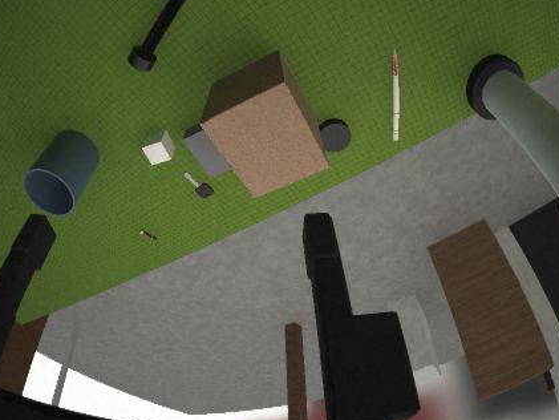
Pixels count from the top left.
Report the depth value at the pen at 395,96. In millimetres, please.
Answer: 373
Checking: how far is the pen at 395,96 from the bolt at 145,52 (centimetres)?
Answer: 29.2
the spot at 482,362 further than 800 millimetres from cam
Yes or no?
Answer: yes
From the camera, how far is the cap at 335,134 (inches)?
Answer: 15.8
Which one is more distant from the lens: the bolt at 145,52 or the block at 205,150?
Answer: block
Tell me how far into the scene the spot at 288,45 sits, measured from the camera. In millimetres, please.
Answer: 333
